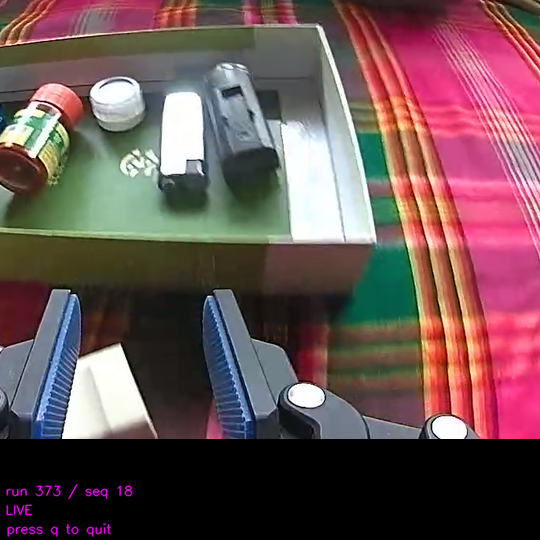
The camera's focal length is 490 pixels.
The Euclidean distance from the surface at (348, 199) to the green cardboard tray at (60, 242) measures 5 in.
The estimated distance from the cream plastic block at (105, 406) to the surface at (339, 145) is 6 in.
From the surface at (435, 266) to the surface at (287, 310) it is 3 in.
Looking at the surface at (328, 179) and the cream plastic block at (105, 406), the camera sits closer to the cream plastic block at (105, 406).
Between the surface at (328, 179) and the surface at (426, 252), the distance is 2 in.
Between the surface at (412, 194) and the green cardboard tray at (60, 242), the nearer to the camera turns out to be the green cardboard tray at (60, 242).
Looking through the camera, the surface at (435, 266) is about 8 in away.
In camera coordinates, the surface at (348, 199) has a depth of 8 in.
